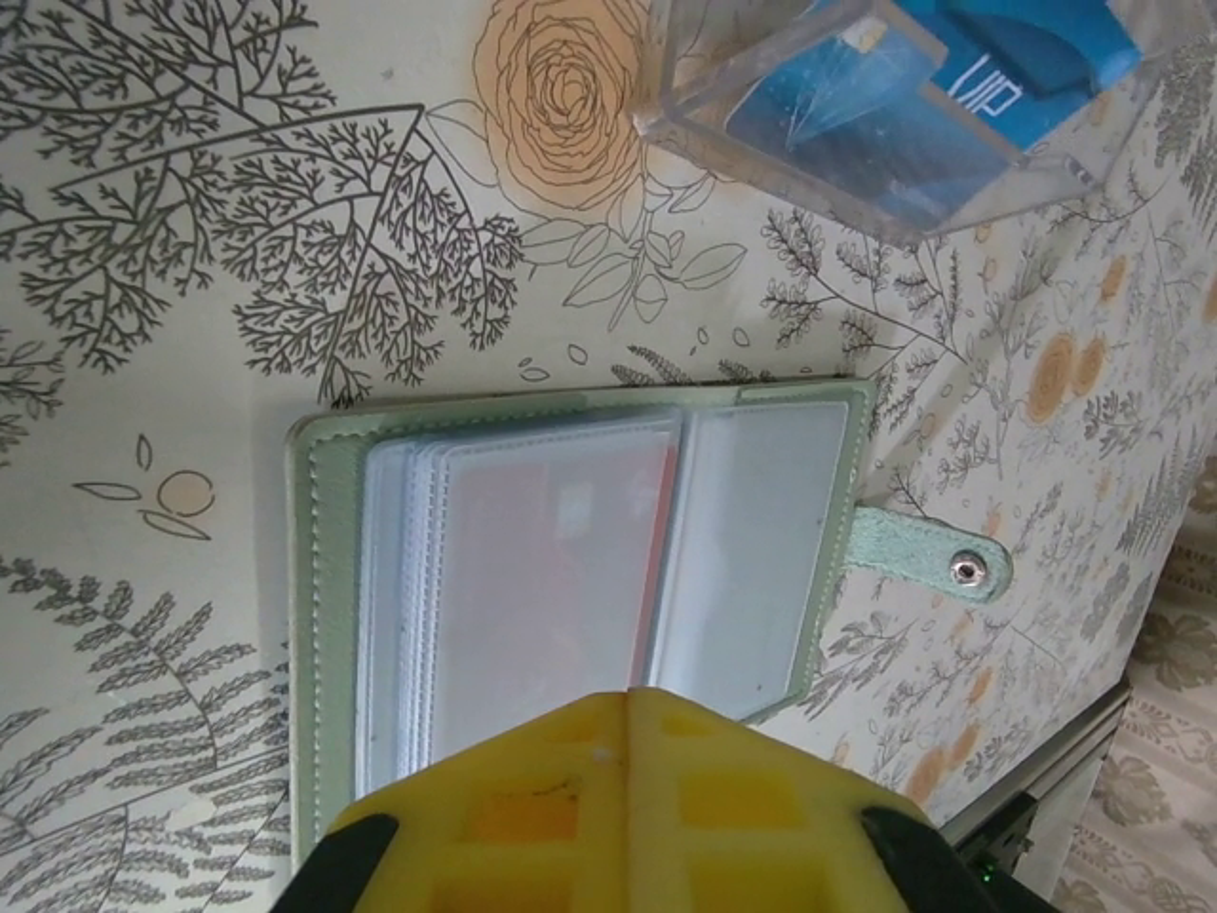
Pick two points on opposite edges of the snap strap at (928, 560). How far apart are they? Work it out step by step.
Physical span ≈ 2.0 cm
Opposite edges: (922, 584), (939, 522)
Span in pixels = √((939 - 922)² + (584 - 522)²) = 64 px
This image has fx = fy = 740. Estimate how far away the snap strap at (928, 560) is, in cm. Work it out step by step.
Distance = focal length · physical span / span in pixels = 740 · 2.0 / 64 = 23.1 cm
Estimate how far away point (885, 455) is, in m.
0.237
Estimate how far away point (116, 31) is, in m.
0.088
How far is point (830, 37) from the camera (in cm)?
12.8
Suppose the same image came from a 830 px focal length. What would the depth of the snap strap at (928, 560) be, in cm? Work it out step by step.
Distance = focal length · physical span / span in pixels = 830 · 2.0 / 64 = 25.9 cm
